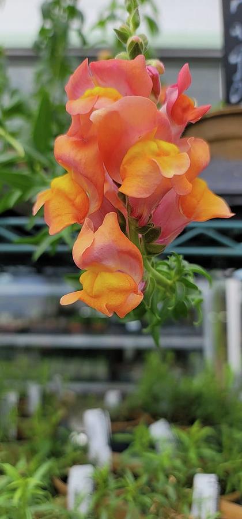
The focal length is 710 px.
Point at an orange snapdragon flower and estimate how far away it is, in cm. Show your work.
Position in the image: (146, 153)
Opposite edges: (106, 108), (182, 194)
Span in pixels = √((182 - 106)² + (194 - 108)²) = 115 px
Physical span ≈ 4.3 cm
Depth = focal length × physical span / span in pixels = 710 × 4.3 / 115 = 26.5 cm
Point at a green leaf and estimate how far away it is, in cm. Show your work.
Position in the image: (43, 124)
Opposite edges: (41, 151), (45, 91)
Span in pixels = √((45 - 41)² + (151 - 91)²) = 60 px
Physical span ≈ 4.0 cm
Depth = focal length × physical span / span in pixels = 710 × 4.0 / 60 = 47.3 cm
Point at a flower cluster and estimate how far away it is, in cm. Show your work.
Position in the image: (125, 177)
Opposite edges: (109, 315), (139, 57)
Span in pixels = √((139 - 109)² + (315 - 57)²) = 260 px
Physical span ≈ 10.0 cm
Depth = focal length × physical span / span in pixels = 710 × 10.0 / 260 = 27.3 cm
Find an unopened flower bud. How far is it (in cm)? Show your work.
Position in the image: (154, 82)
Opposite edges: (151, 65), (157, 101)
Span in pixels = √((157 - 151)² + (101 - 65)²) = 36 px
Physical span ≈ 1.5 cm
Depth = focal length × physical span / span in pixels = 710 × 1.5 / 36 = 29.6 cm
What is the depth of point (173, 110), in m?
0.283
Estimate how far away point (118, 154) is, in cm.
27.2
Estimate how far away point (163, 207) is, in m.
0.288
